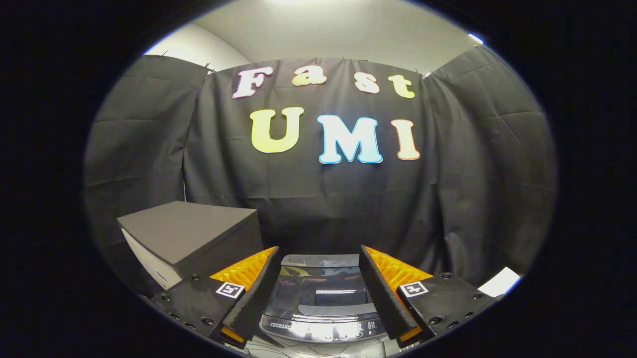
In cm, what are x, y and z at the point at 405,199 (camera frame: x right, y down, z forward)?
(48.3, 8.8, 86.0)

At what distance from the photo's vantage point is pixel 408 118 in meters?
0.856

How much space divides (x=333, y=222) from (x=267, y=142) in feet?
2.022

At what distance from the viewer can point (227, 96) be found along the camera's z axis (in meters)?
0.791

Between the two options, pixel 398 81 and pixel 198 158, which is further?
pixel 398 81

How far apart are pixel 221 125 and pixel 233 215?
0.771 meters

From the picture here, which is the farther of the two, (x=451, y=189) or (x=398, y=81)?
(x=398, y=81)

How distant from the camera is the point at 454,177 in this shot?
71.9 cm

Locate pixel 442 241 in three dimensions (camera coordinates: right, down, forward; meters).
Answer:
(0.769, 0.412, 0.776)

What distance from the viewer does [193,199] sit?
2.484ft

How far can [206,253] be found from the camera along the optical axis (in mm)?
201

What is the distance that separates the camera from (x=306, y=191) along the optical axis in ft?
2.730

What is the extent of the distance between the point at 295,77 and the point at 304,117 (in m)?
0.396

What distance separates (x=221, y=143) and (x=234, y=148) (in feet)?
0.375

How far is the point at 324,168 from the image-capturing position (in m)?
0.831

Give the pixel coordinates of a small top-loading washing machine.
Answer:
[320,304]

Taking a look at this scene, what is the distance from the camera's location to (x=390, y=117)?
0.855m
